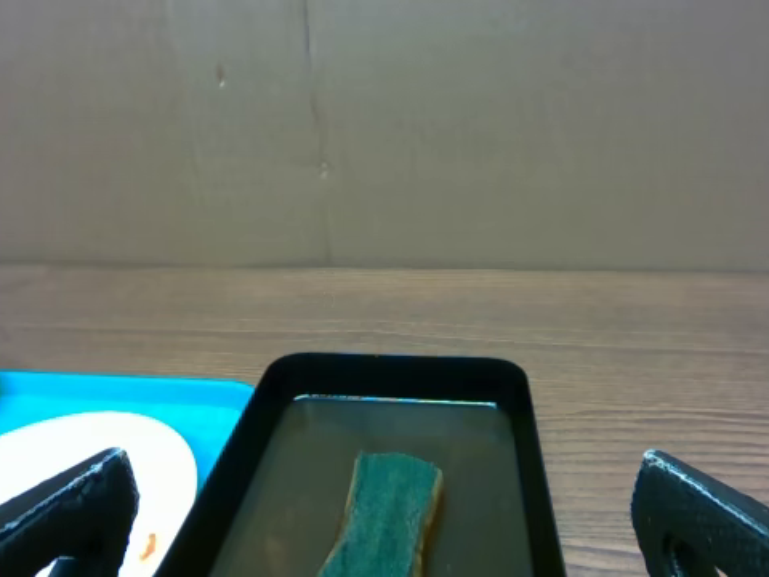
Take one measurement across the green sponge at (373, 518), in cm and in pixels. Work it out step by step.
Real size ≈ 4.6 cm
Opposite edges: (344, 511), (427, 531)
Apparent size = √((427 - 344)² + (531 - 511)²) = 85 px
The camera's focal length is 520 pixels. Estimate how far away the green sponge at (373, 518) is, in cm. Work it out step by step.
Distance = focal length · real size / apparent size = 520 · 4.6 / 85 = 28.1 cm
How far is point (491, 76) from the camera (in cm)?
53.4
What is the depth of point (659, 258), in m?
0.597
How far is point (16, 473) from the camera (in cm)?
33.8
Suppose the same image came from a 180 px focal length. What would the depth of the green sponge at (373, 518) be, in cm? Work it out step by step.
Distance = focal length · real size / apparent size = 180 · 4.6 / 85 = 9.7 cm
